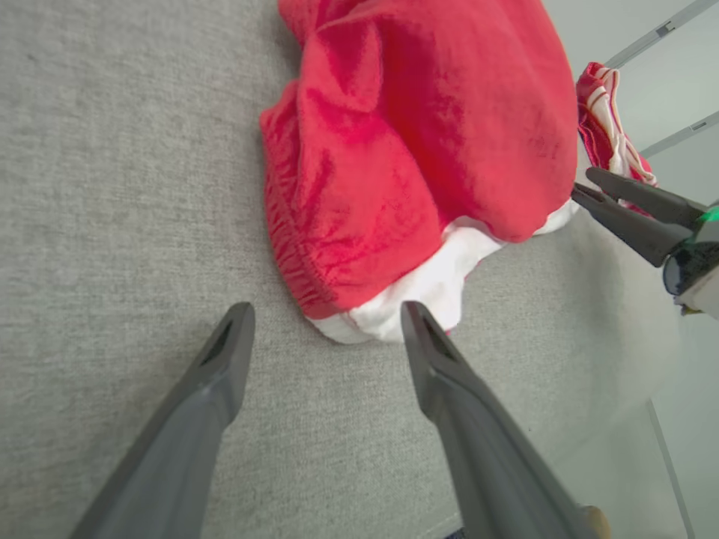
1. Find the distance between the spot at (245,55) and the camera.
Approximately 14.8 cm.
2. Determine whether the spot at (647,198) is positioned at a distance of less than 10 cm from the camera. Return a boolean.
false
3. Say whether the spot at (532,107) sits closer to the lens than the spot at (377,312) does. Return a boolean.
false
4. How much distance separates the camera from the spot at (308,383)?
It's 12.6 cm away.
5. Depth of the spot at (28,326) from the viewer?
The depth is 8.0 cm.
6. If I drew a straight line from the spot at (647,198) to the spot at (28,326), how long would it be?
Straight line: 35.4 cm.
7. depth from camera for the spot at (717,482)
The depth is 145.6 cm.
